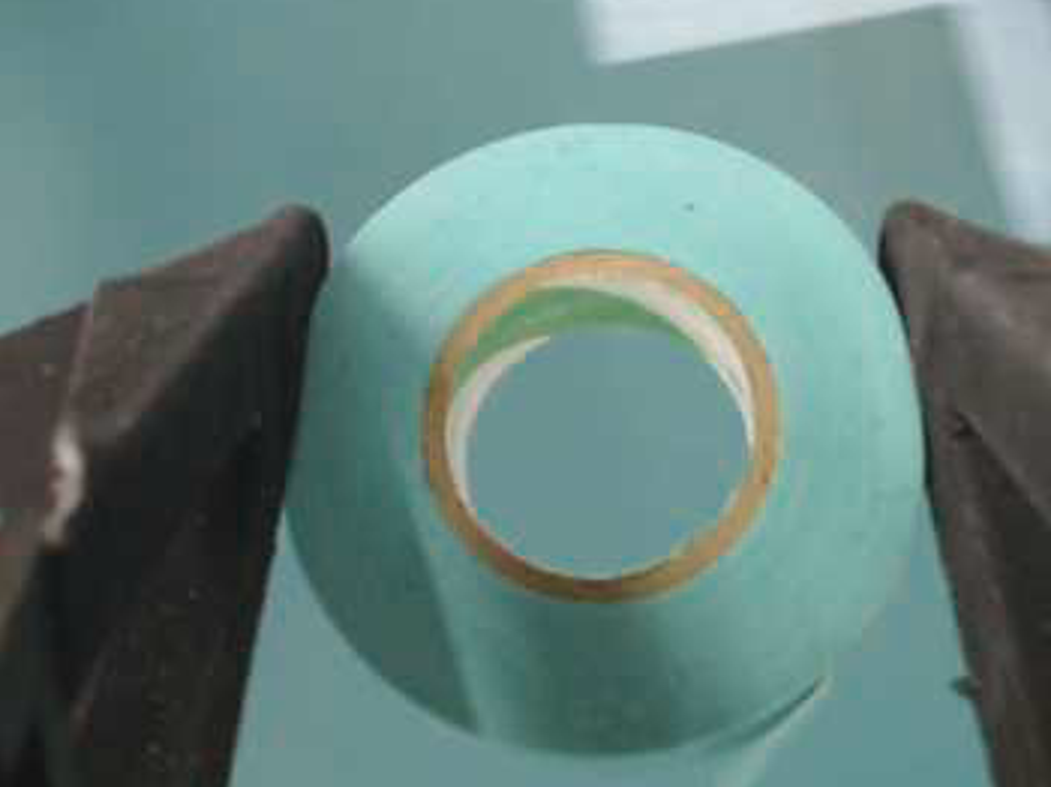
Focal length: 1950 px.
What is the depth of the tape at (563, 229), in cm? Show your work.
Physical size: about 5.2 cm
Edges: (605, 127), (605, 752)
Apparent size = 752 - 127 = 625 px
Distance from the camera = focal length * physical size / apparent size = 1950 * 5.2 / 625 = 16.2 cm
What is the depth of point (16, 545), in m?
0.089
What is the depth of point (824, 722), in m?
0.310
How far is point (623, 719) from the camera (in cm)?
14.8
